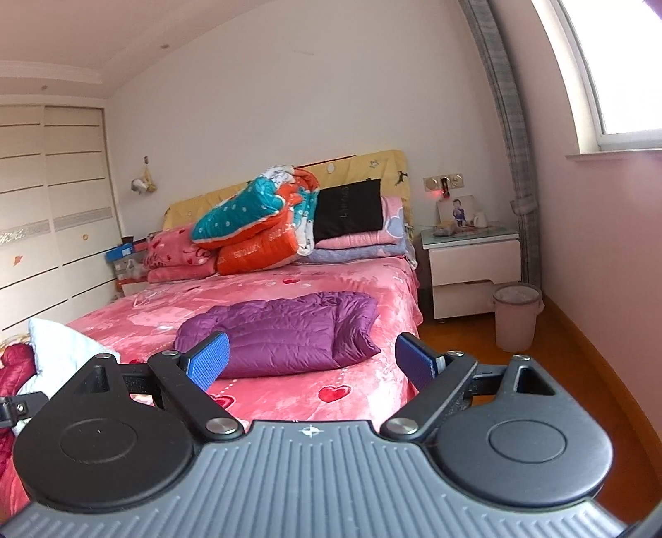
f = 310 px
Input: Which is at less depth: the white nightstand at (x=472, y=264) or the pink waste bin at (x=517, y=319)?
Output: That would be the pink waste bin.
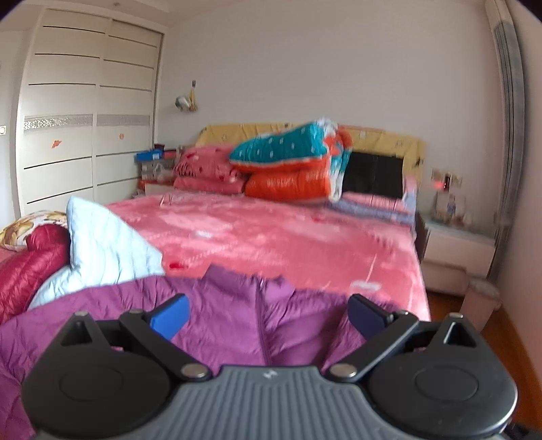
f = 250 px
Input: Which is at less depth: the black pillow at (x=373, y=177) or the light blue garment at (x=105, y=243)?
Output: That would be the light blue garment.
